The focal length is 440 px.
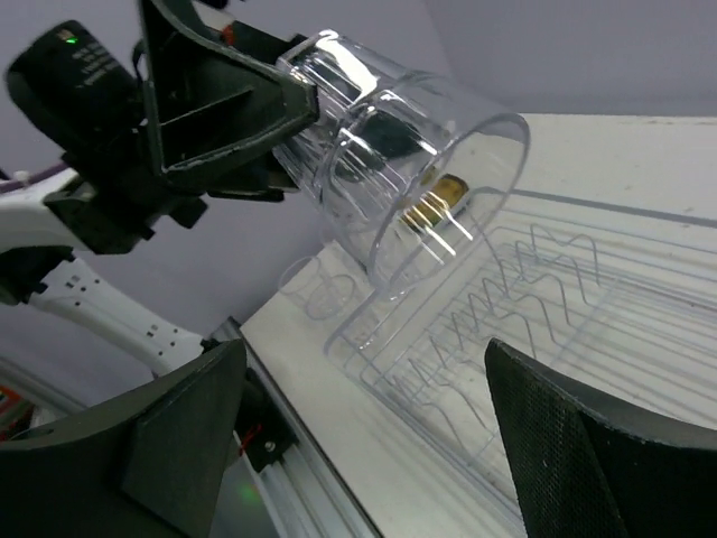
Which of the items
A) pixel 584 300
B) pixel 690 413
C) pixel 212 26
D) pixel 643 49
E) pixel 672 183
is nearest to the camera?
pixel 212 26

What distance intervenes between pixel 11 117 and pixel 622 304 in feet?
2.757

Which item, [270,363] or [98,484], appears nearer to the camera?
[98,484]

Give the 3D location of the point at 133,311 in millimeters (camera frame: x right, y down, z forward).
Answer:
(-297, 45, 557)

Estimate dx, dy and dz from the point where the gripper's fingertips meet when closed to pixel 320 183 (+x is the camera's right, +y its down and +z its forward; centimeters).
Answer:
(-1.7, -5.4, 2.3)

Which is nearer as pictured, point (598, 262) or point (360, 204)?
point (360, 204)

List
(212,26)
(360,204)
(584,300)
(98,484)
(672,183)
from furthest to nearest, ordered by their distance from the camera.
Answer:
(672,183) > (584,300) > (212,26) > (360,204) > (98,484)

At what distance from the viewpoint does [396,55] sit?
91.6cm

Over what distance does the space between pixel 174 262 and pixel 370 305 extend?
0.388 metres

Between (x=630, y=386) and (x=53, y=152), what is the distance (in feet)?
2.682

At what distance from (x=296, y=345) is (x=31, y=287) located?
37.5cm

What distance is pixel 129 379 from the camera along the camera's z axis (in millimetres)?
842

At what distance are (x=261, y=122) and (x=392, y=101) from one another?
0.164ft

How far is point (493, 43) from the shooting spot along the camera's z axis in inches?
33.85

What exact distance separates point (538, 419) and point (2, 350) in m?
0.892

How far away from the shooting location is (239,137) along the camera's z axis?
0.173 metres

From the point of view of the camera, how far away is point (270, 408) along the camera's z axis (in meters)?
0.649

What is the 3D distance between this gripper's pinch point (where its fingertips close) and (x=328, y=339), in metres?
0.548

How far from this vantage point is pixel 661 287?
1.563ft

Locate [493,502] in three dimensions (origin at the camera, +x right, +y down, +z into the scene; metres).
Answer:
(0.120, 0.216, 0.416)

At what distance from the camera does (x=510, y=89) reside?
91.4 centimetres

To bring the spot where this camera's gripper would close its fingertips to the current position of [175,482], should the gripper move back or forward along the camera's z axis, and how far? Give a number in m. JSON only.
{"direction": "back", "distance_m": 0.062}

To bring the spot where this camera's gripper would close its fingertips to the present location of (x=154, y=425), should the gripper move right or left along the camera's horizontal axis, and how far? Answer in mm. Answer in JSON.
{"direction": "left", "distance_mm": 37}

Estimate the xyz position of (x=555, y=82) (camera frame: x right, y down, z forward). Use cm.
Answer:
(35.0, -36.2, 81.6)

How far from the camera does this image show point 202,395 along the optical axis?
102 millimetres

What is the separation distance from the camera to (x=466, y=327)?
22.78 inches

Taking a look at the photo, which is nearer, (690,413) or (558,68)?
(690,413)
